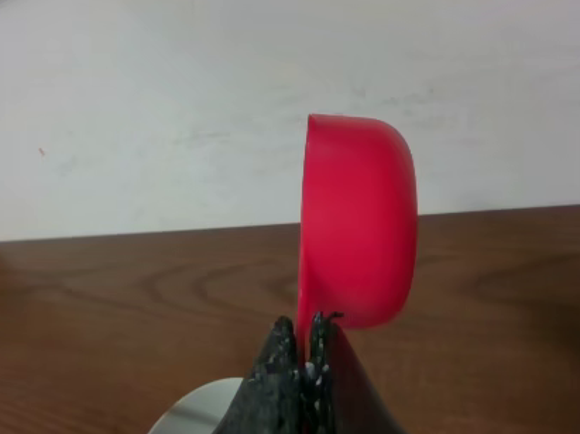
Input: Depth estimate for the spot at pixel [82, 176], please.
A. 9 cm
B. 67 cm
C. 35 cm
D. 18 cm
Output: B. 67 cm
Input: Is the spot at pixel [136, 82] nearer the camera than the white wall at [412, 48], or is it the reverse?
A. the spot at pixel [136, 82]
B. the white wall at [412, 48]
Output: B. the white wall at [412, 48]
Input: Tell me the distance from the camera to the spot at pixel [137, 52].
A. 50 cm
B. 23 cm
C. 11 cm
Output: A. 50 cm
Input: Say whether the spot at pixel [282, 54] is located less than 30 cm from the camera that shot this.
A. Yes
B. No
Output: B. No
